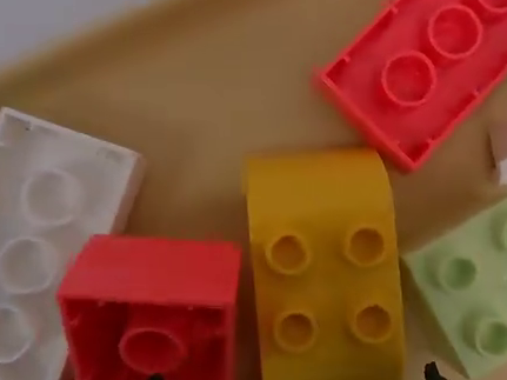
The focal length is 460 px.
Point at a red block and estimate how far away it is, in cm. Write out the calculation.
Pixel: (152, 320)
Endpoints: (62, 318), (235, 327)
Size in pixels = √((235 − 62)² + (327 − 318)²) = 173 px
Physical size ≈ 3.2 cm
Distance from the camera = focal length × physical size / size in pixels = 460 × 3.2 / 173 = 8.5 cm
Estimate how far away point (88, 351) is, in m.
0.091
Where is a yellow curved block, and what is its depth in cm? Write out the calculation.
Pixel: (327, 280)
Endpoints: (254, 285), (399, 271)
Size in pixels = √((399 − 254)² + (285 − 271)²) = 146 px
Physical size ≈ 3.1 cm
Distance from the camera = focal length × physical size / size in pixels = 460 × 3.1 / 146 = 9.8 cm
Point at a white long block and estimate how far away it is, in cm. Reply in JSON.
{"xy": [27, 265], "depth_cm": 10.3}
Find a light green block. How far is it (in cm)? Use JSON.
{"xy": [494, 285], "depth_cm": 10.1}
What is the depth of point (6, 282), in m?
0.102
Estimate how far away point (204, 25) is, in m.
0.119
